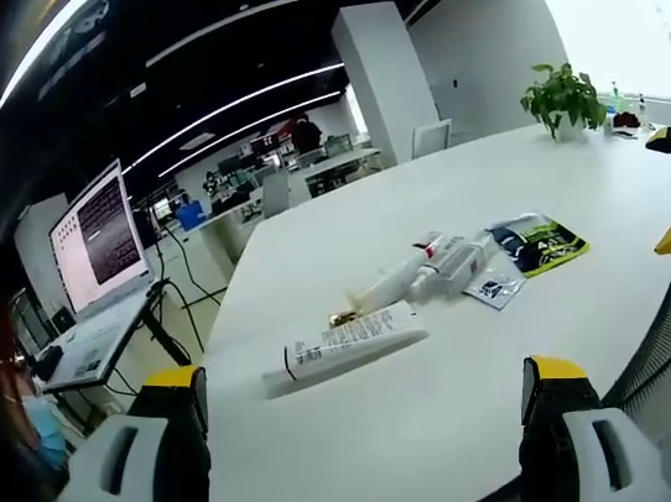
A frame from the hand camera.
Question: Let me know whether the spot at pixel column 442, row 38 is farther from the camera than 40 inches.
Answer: yes

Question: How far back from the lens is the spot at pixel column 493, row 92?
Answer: The camera is separated from the spot at pixel column 493, row 92 by 2205 millimeters.

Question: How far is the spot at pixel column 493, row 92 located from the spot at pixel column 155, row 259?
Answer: The segment joining the spot at pixel column 493, row 92 and the spot at pixel column 155, row 259 has a length of 4223 millimeters.

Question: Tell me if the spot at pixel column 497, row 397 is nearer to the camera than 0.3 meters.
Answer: yes

